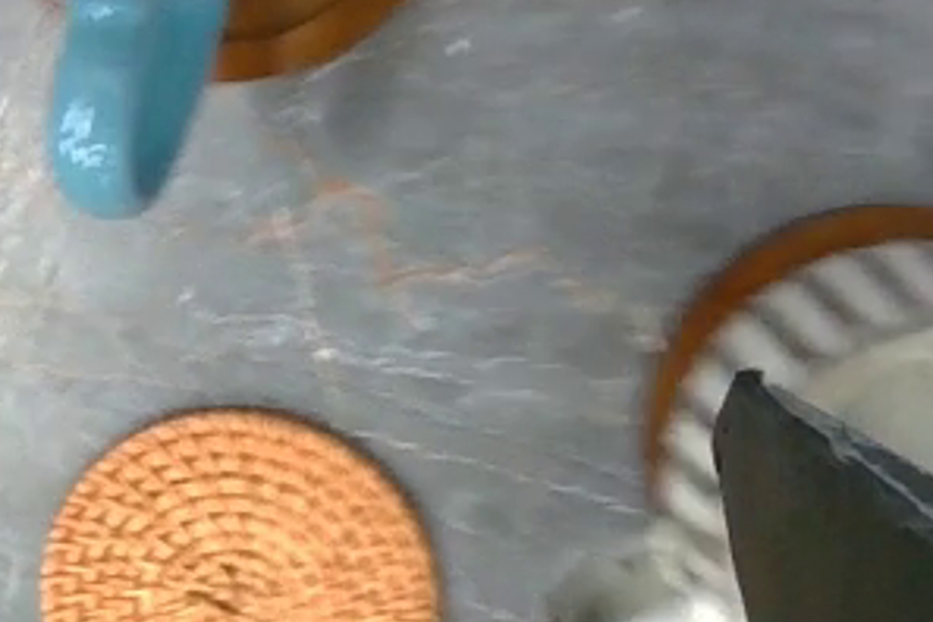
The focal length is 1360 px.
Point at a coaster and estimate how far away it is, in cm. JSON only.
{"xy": [240, 573], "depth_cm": 33.3}
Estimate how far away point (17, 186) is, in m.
0.334
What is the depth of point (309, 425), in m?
0.332
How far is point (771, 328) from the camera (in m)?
0.266
